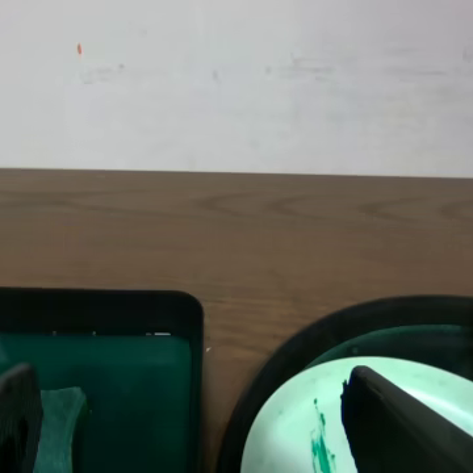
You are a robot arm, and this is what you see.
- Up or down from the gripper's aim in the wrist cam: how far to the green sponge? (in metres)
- 0.126 meters down
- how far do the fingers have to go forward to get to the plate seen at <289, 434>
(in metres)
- 0.106 meters
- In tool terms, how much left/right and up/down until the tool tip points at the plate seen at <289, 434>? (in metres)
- 0.059 meters right; 0.146 meters down
